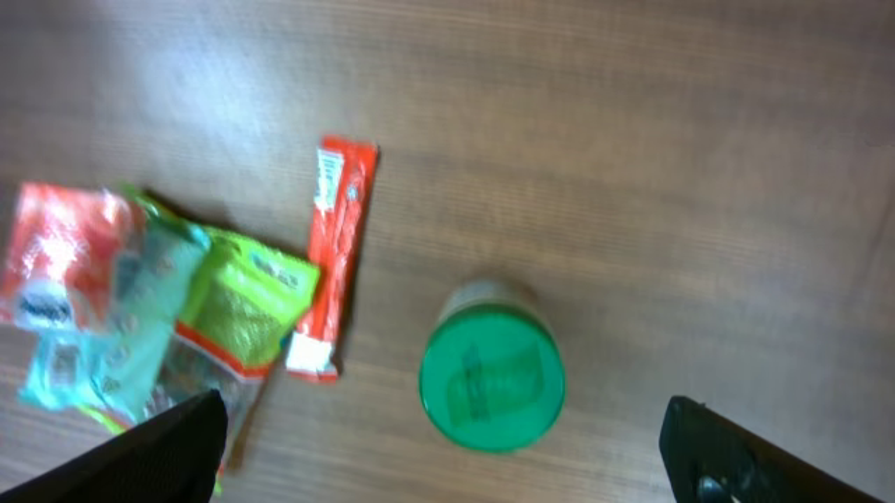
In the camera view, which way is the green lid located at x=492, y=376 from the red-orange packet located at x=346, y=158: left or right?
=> right
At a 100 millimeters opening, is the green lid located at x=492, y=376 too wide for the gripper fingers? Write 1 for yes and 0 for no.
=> 0
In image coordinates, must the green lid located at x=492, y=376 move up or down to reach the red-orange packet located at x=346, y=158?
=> up
